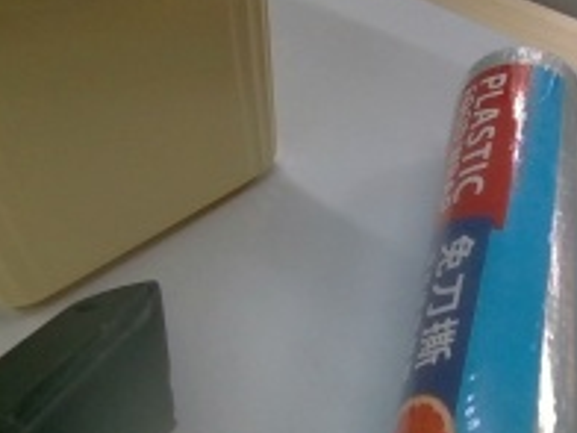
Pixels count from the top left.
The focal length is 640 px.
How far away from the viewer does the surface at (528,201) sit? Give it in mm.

201

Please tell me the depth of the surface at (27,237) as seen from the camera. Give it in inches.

9.4

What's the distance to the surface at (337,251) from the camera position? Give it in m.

0.272

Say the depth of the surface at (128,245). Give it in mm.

272

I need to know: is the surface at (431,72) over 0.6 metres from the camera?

no

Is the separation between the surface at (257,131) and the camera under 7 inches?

no

